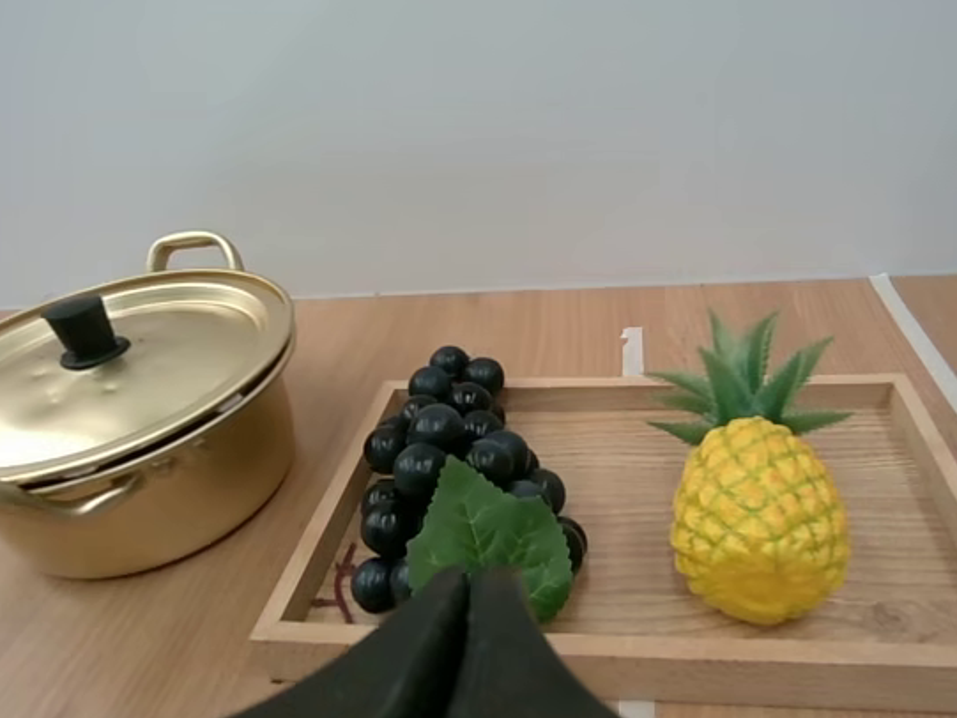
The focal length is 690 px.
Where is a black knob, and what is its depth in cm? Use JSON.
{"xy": [80, 324], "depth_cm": 28.5}
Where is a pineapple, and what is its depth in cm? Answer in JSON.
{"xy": [761, 534], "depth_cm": 20.6}
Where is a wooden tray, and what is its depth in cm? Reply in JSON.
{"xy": [933, 625], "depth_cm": 23.4}
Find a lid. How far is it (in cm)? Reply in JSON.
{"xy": [99, 372], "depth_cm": 28.8}
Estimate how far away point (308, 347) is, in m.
0.450
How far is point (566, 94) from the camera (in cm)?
41.0
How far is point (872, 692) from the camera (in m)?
0.214
